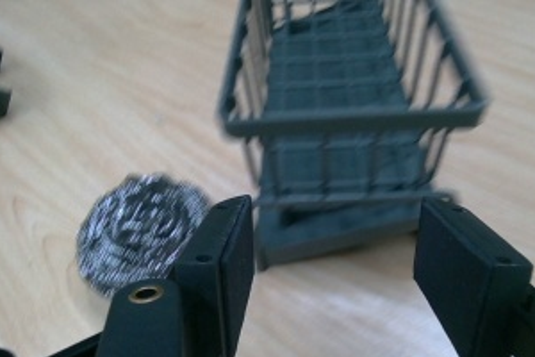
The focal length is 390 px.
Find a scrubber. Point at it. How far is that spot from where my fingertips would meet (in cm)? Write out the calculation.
Where the fingertips would meet: pixel (335, 236), depth: about 11.2 cm
Scrubber: pixel (136, 231), depth: about 18.3 cm
Forward = object depth - fingertip depth = 18.3 - 11.2 = 7.1 cm
Right of the fingertips: about -8.8 cm
Down from the fingertips: about 0.2 cm
Total distance = sqrt(forward^2 + right^2 + down^2) = sqrt(7.1^2 + (-8.8)^2 + 0.2^2) = 11.3 cm
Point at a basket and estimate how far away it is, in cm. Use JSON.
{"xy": [346, 116], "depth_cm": 12.7}
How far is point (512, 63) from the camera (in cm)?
31.4
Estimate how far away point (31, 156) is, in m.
0.277
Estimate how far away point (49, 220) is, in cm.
24.0
